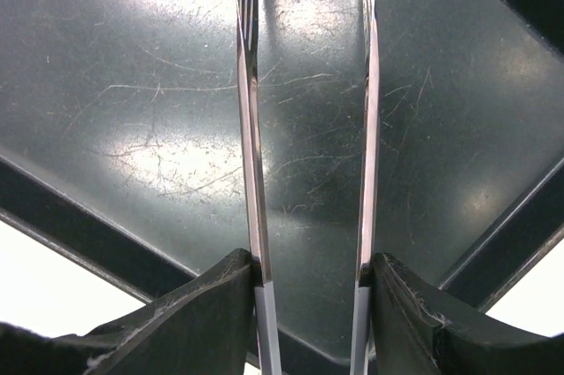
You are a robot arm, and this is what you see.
what's the forward distance to the black tray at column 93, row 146 from the fingertips along the tool axis
Give it in m. Format: JSON
Answer:
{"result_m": 0.075}
How should I move, left or right, to get my gripper in line with the black tray? Format: JSON
Answer:
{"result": "left"}
